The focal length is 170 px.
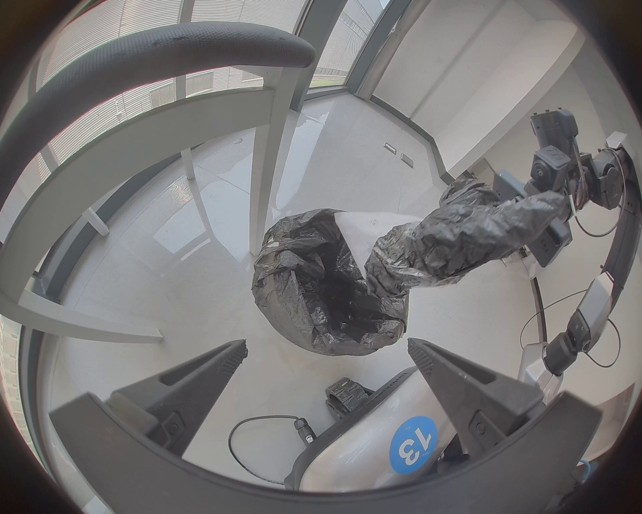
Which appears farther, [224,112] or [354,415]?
[354,415]

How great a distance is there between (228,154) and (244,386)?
30.88 inches

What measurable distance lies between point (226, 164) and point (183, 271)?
0.43 m

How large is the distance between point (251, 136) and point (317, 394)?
1.02 metres

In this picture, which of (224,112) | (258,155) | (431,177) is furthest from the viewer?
(431,177)

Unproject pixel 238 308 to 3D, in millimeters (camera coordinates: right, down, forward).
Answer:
(-204, 119, 391)

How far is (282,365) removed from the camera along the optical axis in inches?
14.79

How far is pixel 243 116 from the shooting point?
13.0cm

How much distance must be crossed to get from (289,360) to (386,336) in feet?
0.93

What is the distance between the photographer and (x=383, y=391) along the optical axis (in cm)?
24.7

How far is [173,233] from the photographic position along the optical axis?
1.282 ft

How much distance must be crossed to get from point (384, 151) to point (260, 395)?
4.757 feet

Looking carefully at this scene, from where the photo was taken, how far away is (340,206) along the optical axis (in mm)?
671

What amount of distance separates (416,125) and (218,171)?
8.711 feet

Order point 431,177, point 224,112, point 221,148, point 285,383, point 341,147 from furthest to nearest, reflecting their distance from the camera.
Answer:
1. point 431,177
2. point 341,147
3. point 221,148
4. point 285,383
5. point 224,112

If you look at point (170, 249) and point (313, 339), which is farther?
point (170, 249)

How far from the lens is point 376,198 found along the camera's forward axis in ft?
2.57

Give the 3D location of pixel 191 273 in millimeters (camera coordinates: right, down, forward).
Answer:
(-329, 35, 376)

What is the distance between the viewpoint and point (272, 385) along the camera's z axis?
1.138ft

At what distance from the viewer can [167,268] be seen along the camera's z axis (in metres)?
0.35

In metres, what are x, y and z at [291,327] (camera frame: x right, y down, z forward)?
(-0.037, 0.083, 0.202)

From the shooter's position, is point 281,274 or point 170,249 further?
point 170,249

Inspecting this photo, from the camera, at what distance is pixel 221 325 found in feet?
1.18
